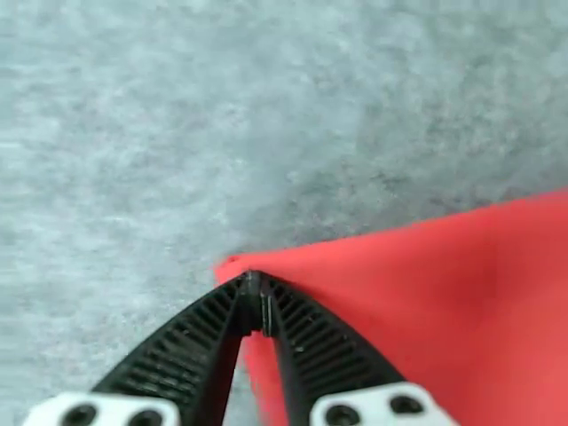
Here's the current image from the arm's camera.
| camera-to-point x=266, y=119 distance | 11.9 cm. |
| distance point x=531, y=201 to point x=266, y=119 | 8.5 cm. |
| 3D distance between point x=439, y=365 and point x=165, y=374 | 9.3 cm. |
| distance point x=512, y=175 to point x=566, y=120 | 2.2 cm. |
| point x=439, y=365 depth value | 13.4 cm. |
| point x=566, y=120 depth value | 12.1 cm. |
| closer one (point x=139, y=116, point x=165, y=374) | Point x=165, y=374. |
